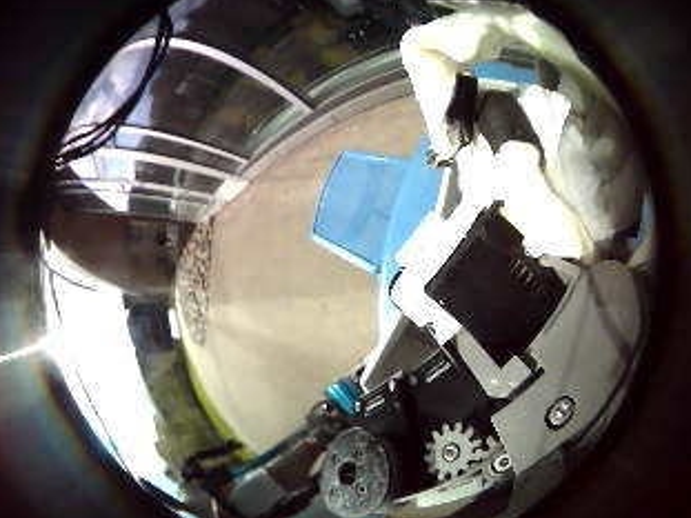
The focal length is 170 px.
[request] Who's closer to the camera, the point at (x=349, y=223) or the point at (x=209, y=178)? Return JSON.
[reply] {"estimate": "point at (x=349, y=223)"}
[request] How much further away from here is the point at (x=249, y=265) than the point at (x=394, y=245)? (Unit: cm) Return JSON.
[reply] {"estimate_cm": 180.1}
[request] Using depth, how far is the point at (x=349, y=223) from the point at (x=394, y=245)? (Unit: cm) Return JSON.
[reply] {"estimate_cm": 46.6}
[request] From this vantage point, how far off is the point at (x=449, y=176)? (Unit: cm) Return JSON.
[reply] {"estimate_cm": 10.2}
[request] What's the camera depth reading for the point at (x=352, y=174)? (Unit: cm) Return JSON.
[reply] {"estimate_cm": 70.6}
